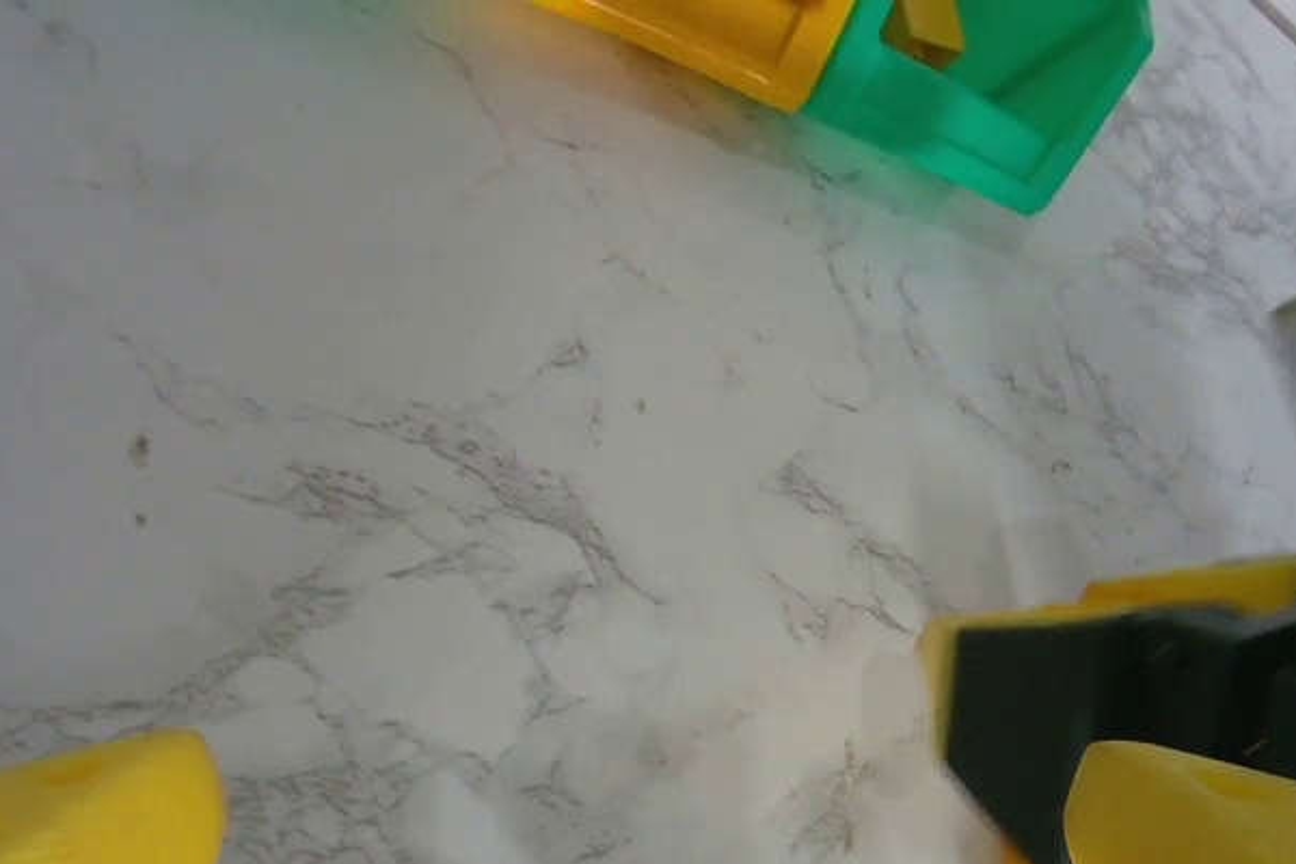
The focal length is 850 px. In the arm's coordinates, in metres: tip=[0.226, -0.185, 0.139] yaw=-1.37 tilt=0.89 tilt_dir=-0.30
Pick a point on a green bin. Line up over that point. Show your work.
Green bin: pixel (1048, 113)
Spot straight below the gripper: (373, 741)
Gap right in the image ≈ 0.225 m
Gap up in the image ≈ 0.234 m
Image right, in the arm's axes = (cos(yaw), sin(yaw)) = (cos(-1.37), sin(-1.37)) = (0.199, -0.980)
Image up, in the arm's axes = (-sin(yaw), cos(yaw)) = (0.980, 0.199)
Move = gap right × image right + gap up × image up = 0.225 × (0.199, -0.980) + 0.234 × (0.980, 0.199) = (0.274, -0.174) m
Goal = tip + move = (0.226, -0.185) + (0.274, -0.174) = (0.500, -0.359) m
Length of the move = √(0.274² + (-0.174)²) = 0.325 m
Lined up already (within 0.02 m)? 0.325 ≥ 0.02, so no
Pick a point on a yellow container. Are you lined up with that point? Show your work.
Yellow container: pixel (763, 48)
Spot straight below the gripper: (373, 741)
Gap right in the image ≈ 0.094 m
Gap up in the image ≈ 0.210 m
Image right, in the arm's axes = (cos(yaw), sin(yaw)) = (cos(-1.37), sin(-1.37)) = (0.199, -0.980)
Image up, in the arm's axes = (-sin(yaw), cos(yaw)) = (0.980, 0.199)
Move = gap right × image right + gap up × image up = 0.094 × (0.199, -0.980) + 0.210 × (0.980, 0.199) = (0.225, -0.050) m
Goal = tip + move = (0.226, -0.185) + (0.225, -0.050) = (0.451, -0.235) m
Length of the move = √(0.225² + (-0.050)²) = 0.230 m
Lined up (within 0.02 m)? 0.230 ≥ 0.02, so no
